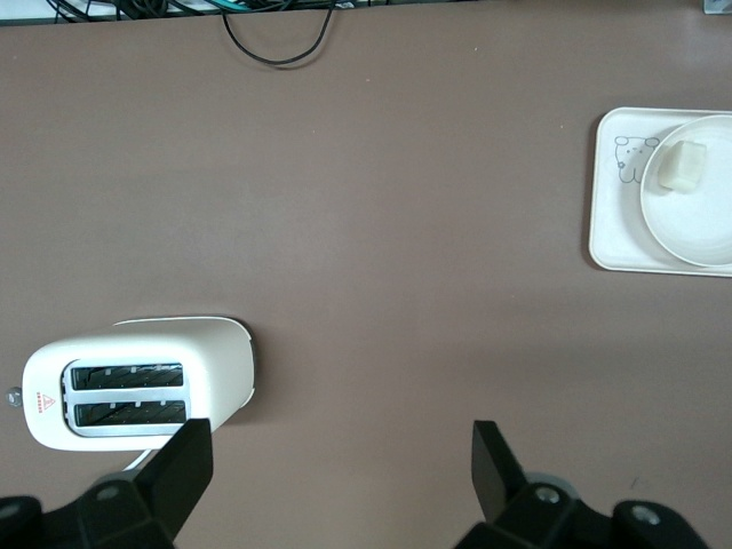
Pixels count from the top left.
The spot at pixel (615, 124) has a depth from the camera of 23.7 inches.
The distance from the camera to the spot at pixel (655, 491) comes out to 24.5 inches.
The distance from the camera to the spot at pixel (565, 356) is 24.4 inches.
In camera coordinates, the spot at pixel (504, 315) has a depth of 24.5 inches.
